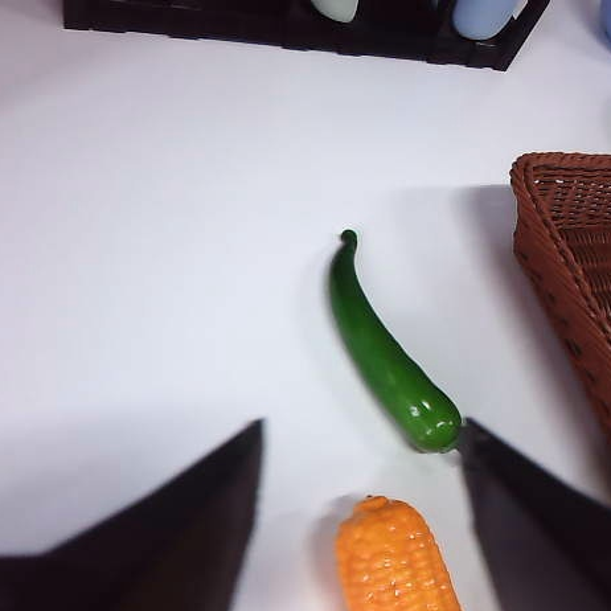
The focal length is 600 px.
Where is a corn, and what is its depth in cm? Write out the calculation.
Position in the image: (396, 568)
Opposite edges: (343, 593), (442, 557)
Size in the image = sqrt((442 - 343)**2 + (593 - 557)**2) = 105 px
True size ~ 4.7 cm
Depth = focal length * true size / size in the image = 600 * 4.7 / 105 = 26.9 cm
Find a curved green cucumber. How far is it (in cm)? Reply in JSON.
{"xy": [382, 352], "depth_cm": 34.7}
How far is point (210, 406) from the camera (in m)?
0.325
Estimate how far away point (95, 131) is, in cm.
39.6
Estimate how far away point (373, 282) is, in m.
0.410
